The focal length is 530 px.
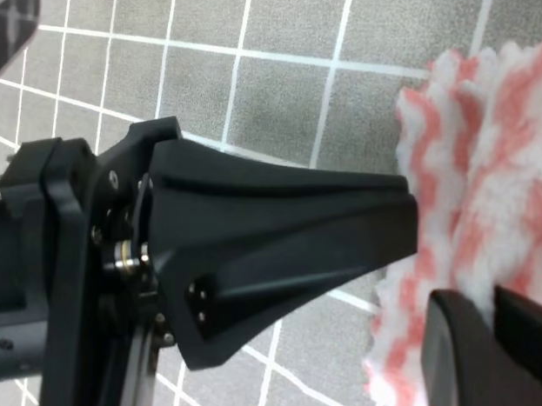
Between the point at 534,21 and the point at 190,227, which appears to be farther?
the point at 534,21

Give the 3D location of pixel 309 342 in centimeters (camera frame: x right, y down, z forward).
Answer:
(1.4, 5.2, 19.4)

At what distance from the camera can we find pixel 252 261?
0.122 meters

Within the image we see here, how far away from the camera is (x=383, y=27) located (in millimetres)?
173

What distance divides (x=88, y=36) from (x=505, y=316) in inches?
10.13

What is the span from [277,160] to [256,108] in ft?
0.077

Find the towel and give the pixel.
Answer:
(482, 194)

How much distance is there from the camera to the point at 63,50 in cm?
30.4

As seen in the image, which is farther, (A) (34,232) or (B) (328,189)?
(B) (328,189)

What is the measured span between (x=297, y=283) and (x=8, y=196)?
0.216ft

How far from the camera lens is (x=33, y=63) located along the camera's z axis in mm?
328

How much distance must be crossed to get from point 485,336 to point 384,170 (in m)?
0.092

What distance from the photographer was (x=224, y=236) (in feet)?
0.385

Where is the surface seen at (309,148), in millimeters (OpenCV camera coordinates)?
(14, -20, 192)

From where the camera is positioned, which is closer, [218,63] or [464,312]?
[464,312]

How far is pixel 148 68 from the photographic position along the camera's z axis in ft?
0.828

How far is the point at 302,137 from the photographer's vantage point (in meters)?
0.194

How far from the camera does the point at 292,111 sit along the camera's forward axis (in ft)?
0.646
